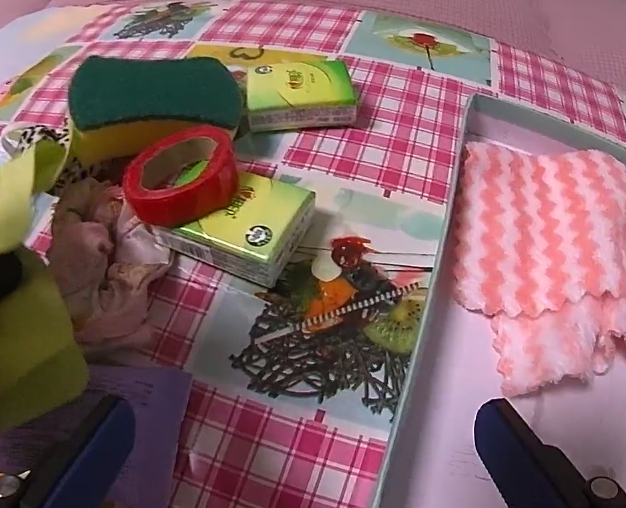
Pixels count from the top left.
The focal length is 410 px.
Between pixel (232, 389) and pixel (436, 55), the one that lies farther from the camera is pixel (436, 55).
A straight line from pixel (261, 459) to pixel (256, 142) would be 17.5cm long.
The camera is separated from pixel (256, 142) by 23.8cm.
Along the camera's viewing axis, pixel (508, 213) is 18.9cm out.
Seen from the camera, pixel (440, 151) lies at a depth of 23.2cm.
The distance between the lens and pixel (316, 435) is 15.2cm.
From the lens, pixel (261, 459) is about 14.7cm away.
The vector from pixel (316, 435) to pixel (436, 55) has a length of 28.5cm.
